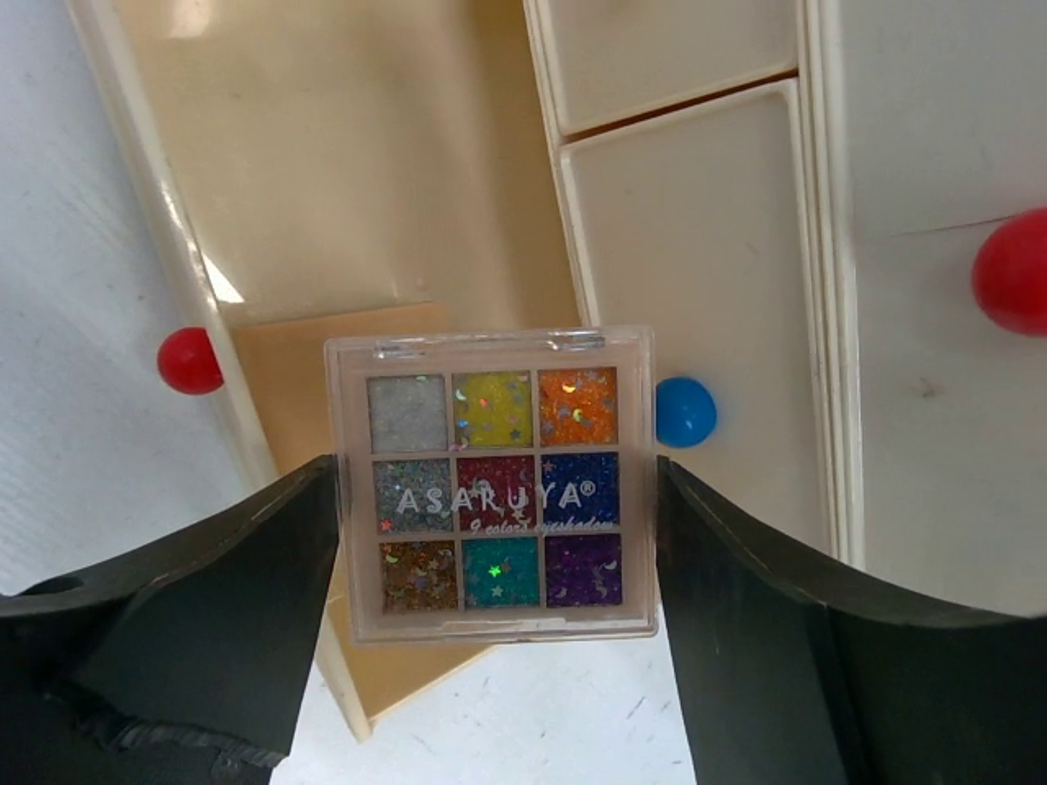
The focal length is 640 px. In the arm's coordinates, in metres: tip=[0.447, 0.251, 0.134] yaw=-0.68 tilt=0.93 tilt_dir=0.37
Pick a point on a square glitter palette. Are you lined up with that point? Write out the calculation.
Square glitter palette: at (493, 484)
Where the gripper would land if it went straight down: (496, 473)
Gap right in the image ~ -0.006 m
Gap up in the image ~ -0.001 m
Image right, in the arm's axes = (cos(yaw), sin(yaw)) = (cos(-0.68), sin(-0.68)) = (0.778, -0.629)
Image up, in the arm's axes = (-sin(yaw), cos(yaw)) = (0.629, 0.778)
Move = gap right * image right + gap up * image up = -0.006 * (0.778, -0.629) + (-0.001) * (0.629, 0.778) = (-0.005, 0.003) m
Target = tip + move = (0.447, 0.251) + (-0.005, 0.003) = (0.442, 0.254) m
Distance to move = sqrt((-0.005)**2 + 0.003**2) = 0.006 m
Lined up (within 0.02 m)? 0.006 < 0.02, so yes
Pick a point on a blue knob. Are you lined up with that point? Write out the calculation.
Blue knob: at (686, 411)
Where the gripper would land if it went straight down: (496, 473)
Gap right in the image ~ 0.050 m
Gap up in the image ~ 0.013 m
Image right, in the arm's axes = (cos(yaw), sin(yaw)) = (cos(-0.68), sin(-0.68)) = (0.778, -0.629)
Image up, in the arm's axes = (-sin(yaw), cos(yaw)) = (0.629, 0.778)
Move = gap right * image right + gap up * image up = 0.050 * (0.778, -0.629) + 0.013 * (0.629, 0.778) = (0.047, -0.021) m
Target = tip + move = (0.447, 0.251) + (0.047, -0.021) = (0.494, 0.230) m
Distance to move = sqrt(0.047**2 + (-0.021)**2) = 0.051 m
Lined up (within 0.02 m)? 0.051 >= 0.02, so no
